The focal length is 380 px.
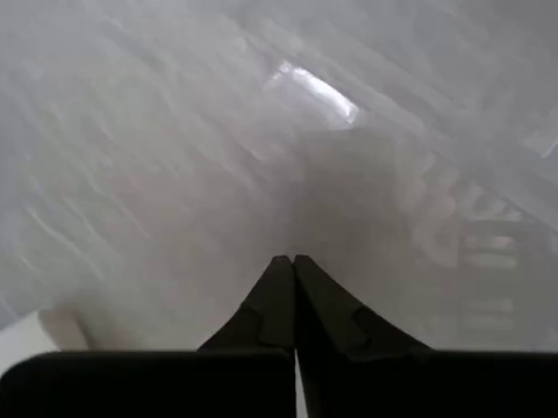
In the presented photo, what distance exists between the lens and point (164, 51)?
0.411 ft

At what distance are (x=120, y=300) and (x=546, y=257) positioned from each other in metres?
0.14

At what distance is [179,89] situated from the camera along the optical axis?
0.13 meters

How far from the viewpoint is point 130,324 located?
0.14 meters

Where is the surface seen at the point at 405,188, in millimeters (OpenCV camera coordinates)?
(39, -6, 119)

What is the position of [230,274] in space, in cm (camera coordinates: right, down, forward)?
(-1.7, 2.3, 12.8)

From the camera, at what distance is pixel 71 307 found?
13.7 centimetres

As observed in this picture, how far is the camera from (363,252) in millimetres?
122

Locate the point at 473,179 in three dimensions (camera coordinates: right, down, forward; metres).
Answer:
(0.058, -0.009, 0.116)

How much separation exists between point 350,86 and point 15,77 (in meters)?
0.12

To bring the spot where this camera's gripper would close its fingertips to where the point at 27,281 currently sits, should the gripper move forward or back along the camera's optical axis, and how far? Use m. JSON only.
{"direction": "forward", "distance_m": 0.030}

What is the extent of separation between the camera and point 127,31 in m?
0.13

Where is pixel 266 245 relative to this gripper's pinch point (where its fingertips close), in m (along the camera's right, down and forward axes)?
(-0.008, -0.006, 0.016)

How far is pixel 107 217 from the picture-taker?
0.13 metres

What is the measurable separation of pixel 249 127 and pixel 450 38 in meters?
0.07

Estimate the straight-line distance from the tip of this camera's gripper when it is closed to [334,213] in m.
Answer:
0.03

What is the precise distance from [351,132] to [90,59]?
0.312 feet

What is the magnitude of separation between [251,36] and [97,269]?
0.10 metres

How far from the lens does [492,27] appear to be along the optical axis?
0.368ft

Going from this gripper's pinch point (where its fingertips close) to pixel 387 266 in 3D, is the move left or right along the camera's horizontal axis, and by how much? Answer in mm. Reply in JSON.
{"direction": "right", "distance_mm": 31}

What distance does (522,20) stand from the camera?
111 mm

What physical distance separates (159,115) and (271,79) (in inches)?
1.59
